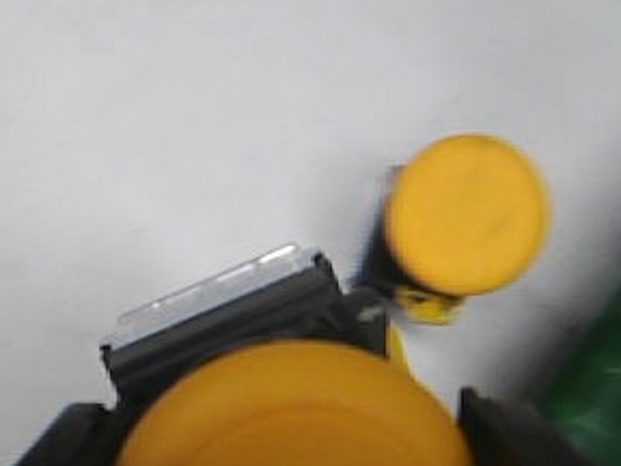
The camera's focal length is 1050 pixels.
Of the two, the point at (391, 432) and the point at (494, 257), which is closest to the camera? Tell me briefly.
Going with the point at (391, 432).
How much farther off is the point at (24, 352) than the point at (339, 357)? Tell me briefly.
The point at (24, 352) is farther by 0.193 m.
How far away from the viewer does the point at (359, 242) sit? Tell me briefly.
0.323 m or so.
